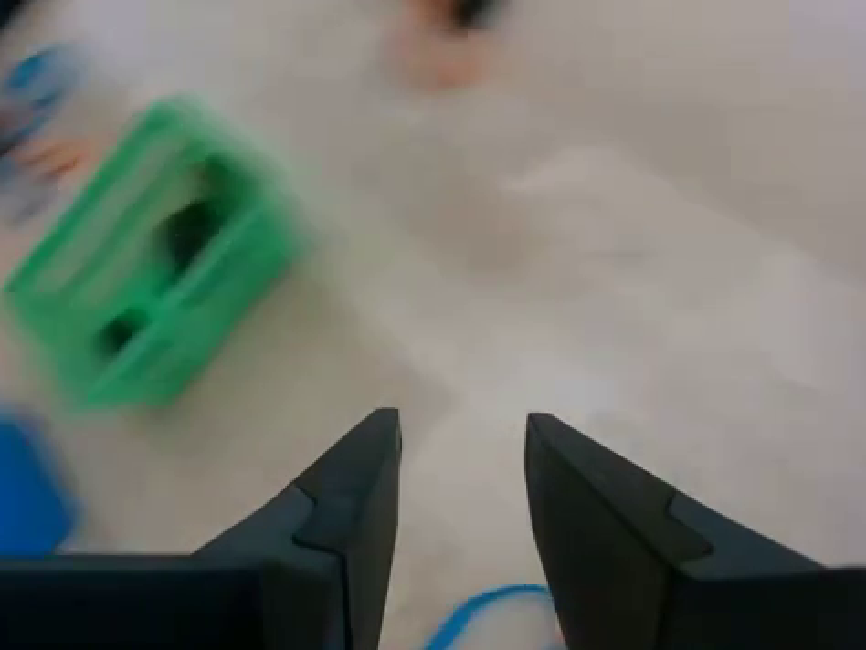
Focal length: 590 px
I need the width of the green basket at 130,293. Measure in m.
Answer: Roughly 0.154 metres.
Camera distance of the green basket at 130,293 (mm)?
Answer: The depth is 369 millimetres.
